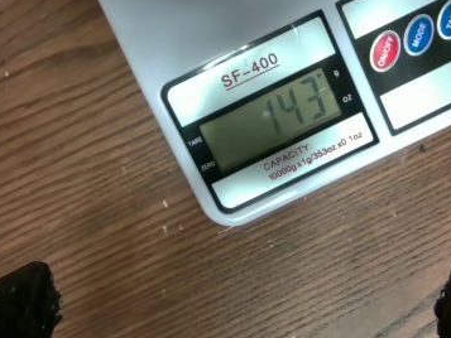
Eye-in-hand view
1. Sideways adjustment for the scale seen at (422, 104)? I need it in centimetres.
right 6.5 centimetres
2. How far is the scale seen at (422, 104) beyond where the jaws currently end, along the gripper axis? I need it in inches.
3.2 inches
